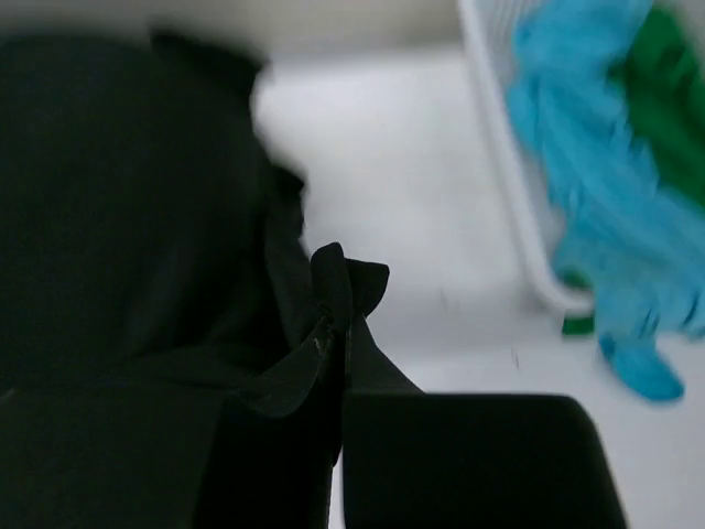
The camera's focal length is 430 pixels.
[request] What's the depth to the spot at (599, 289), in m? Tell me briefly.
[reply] The spot at (599, 289) is at a depth of 0.345 m.
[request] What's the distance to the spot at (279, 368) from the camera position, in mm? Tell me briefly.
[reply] The depth of the spot at (279, 368) is 92 mm.
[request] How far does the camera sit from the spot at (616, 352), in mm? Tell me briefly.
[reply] The distance between the lens and the spot at (616, 352) is 430 mm.
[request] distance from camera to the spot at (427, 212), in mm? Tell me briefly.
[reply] Looking through the camera, the spot at (427, 212) is about 469 mm away.
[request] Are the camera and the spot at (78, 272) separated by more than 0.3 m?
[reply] No.
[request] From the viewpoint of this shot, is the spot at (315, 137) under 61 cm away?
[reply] Yes.
